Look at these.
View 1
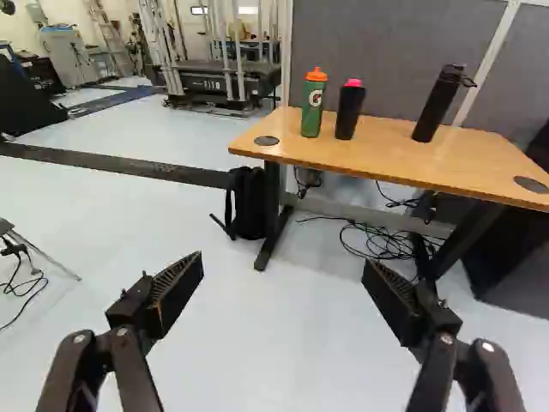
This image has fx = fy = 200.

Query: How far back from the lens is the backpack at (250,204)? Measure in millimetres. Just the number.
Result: 1192
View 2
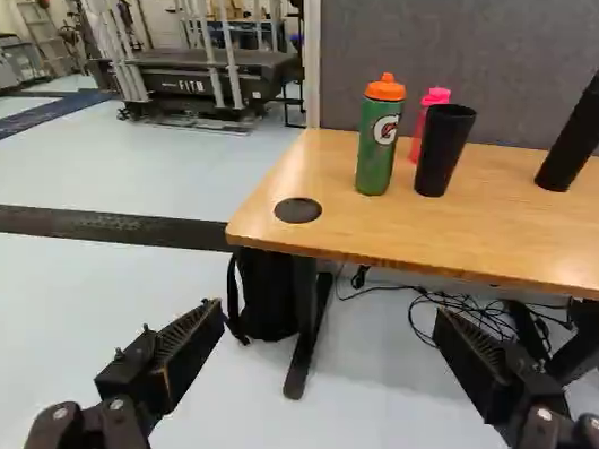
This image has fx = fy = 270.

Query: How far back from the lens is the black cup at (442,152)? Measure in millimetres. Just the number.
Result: 510
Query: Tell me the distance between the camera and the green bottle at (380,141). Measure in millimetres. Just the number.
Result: 508
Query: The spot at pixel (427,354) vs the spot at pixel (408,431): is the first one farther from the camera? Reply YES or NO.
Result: YES
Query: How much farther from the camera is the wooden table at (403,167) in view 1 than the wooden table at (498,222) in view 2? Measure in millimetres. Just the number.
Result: 139
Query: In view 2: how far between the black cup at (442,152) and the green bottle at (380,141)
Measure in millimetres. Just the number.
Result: 126
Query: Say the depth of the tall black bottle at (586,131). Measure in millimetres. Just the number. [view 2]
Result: 501
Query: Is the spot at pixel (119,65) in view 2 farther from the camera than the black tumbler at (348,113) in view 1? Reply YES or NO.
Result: YES
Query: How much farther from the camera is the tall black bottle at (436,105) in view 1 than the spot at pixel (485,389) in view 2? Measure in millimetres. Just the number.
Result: 597
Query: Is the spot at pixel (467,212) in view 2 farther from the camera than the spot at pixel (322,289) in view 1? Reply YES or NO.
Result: NO
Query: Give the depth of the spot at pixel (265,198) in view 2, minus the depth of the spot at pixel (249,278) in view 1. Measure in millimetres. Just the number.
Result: -525
